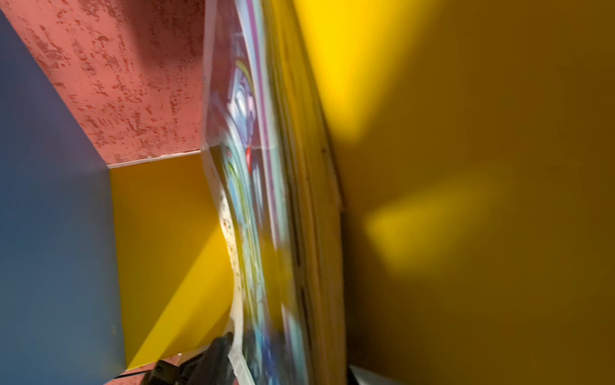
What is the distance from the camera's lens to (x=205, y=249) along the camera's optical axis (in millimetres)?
321

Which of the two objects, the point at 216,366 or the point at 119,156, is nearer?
the point at 216,366

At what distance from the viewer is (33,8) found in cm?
24.1

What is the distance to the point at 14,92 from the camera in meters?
0.151

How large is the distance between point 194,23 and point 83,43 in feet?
0.406

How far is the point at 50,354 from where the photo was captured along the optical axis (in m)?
0.149

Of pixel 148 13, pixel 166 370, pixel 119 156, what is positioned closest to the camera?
pixel 166 370

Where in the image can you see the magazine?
(262,248)

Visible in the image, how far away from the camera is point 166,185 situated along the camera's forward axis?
332 millimetres

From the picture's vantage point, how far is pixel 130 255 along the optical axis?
297 millimetres

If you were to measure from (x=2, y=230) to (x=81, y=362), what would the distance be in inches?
4.16

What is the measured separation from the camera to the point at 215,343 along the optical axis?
8.8 cm

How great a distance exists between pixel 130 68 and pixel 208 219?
0.698ft

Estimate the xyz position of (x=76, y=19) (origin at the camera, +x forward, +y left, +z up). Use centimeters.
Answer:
(26.8, 23.2, 16.2)

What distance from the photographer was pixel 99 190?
0.896ft

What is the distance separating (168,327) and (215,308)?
0.158 feet

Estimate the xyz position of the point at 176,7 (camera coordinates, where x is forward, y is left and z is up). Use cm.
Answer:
(30.1, 14.0, 18.6)

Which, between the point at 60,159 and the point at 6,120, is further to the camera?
the point at 60,159
